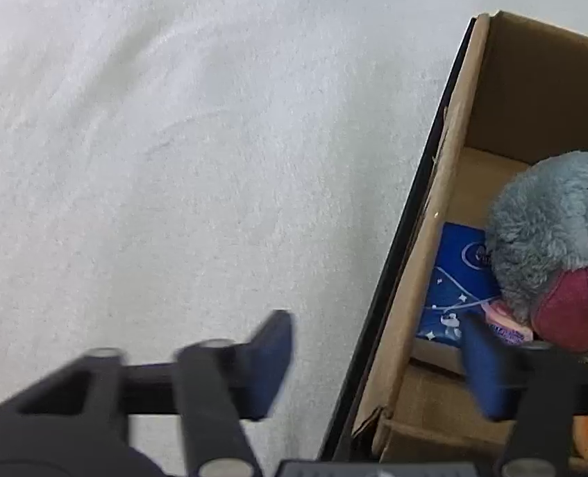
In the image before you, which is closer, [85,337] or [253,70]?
[85,337]

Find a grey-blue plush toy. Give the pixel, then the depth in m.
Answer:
(575, 233), 0.173 m

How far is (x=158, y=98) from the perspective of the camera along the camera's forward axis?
0.361 meters

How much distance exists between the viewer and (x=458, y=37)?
1.229ft

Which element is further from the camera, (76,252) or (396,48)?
(396,48)

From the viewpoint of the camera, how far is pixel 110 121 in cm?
35.4

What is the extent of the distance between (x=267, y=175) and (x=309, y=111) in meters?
0.060

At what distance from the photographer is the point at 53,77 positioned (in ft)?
1.281

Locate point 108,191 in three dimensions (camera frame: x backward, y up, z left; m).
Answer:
(-0.316, 0.028, 0.120)

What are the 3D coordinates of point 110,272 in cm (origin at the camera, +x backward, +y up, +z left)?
(-28.2, -2.0, 10.5)

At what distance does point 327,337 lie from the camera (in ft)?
0.819

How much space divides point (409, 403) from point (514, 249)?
81 millimetres

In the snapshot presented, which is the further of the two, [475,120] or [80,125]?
[80,125]

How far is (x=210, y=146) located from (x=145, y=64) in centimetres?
11.8

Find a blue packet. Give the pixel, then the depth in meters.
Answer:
[457, 285], 0.215 meters

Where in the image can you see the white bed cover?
[107, 125]

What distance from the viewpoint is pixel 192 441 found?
7.1cm

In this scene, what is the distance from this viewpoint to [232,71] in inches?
14.57

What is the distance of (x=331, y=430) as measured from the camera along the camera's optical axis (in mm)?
204

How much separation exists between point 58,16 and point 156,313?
0.352 meters
